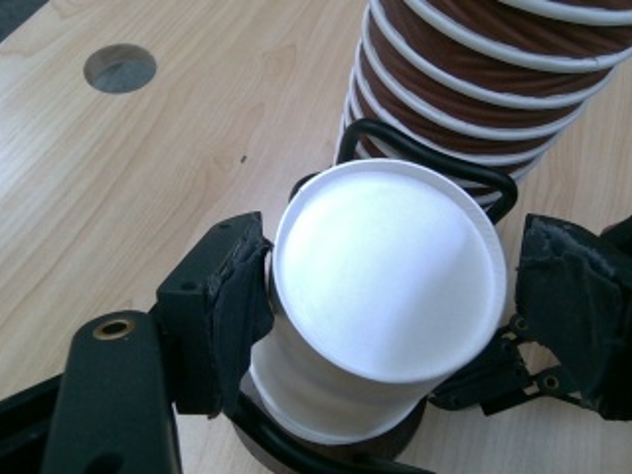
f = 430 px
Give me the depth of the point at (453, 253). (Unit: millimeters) 96 millimeters
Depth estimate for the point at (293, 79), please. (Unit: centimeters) 32.9 centimeters
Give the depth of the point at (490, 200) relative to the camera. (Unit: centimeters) 16.3 centimeters
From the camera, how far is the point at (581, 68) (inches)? 4.4 inches
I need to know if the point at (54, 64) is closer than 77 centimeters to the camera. yes
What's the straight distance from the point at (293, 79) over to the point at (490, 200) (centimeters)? 21.5 centimeters
